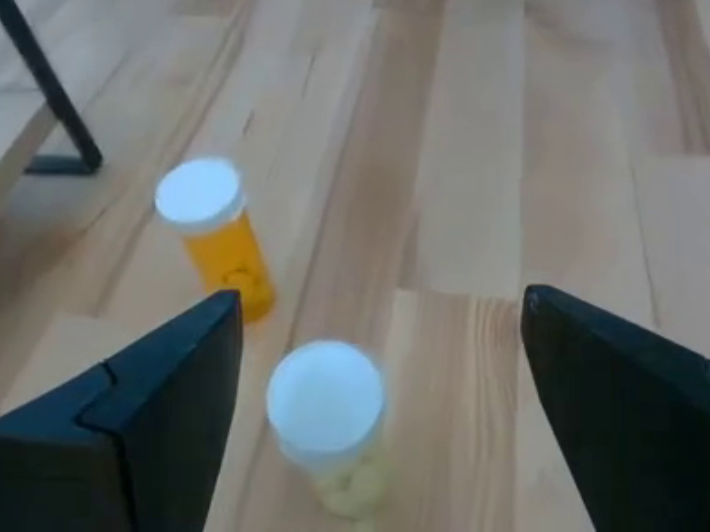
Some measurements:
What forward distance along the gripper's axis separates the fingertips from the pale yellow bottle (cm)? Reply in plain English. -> In the pointing direction, the distance still to close between the jaws and the pale yellow bottle is 0.6 cm.
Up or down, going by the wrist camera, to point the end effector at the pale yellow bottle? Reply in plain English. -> For pointing at the pale yellow bottle, the required shift in the wrist image is down.
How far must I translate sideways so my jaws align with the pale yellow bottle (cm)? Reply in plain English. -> Laterally, the pale yellow bottle lies away from the gripper tips by 1.0 cm to the left.
